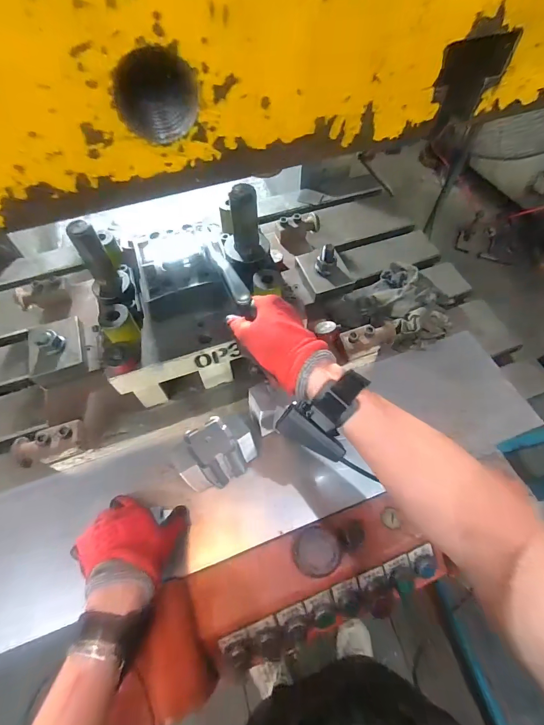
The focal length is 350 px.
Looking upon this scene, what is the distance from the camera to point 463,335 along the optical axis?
67.7 cm

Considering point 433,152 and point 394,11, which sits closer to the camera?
point 394,11

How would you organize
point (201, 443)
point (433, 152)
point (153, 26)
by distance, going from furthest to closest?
point (433, 152), point (201, 443), point (153, 26)

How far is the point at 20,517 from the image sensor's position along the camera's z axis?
0.540 metres

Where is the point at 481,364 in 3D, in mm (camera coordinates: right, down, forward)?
(377, 3, 626)

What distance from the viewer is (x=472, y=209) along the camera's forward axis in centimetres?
192.6

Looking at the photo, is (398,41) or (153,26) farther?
(398,41)

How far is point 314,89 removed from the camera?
14.9cm

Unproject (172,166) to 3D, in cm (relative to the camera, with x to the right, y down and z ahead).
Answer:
(-4.4, -8.7, 15.4)

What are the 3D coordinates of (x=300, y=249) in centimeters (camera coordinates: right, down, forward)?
(5.9, -23.4, 71.4)

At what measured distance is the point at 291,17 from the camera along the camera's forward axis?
12.6 cm

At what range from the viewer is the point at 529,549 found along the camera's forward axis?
24.1 cm

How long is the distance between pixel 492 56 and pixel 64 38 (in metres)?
0.191

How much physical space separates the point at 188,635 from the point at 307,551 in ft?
0.580

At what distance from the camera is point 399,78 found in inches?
6.20

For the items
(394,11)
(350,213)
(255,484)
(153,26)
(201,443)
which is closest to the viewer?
(153,26)

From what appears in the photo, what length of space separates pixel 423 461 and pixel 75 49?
314 millimetres

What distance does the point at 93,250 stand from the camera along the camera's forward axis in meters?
0.442

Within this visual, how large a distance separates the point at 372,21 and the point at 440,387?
596 millimetres

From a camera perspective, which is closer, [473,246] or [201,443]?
[201,443]

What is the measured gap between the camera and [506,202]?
2.125m

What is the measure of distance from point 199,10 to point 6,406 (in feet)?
2.138

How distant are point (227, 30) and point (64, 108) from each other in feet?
0.213
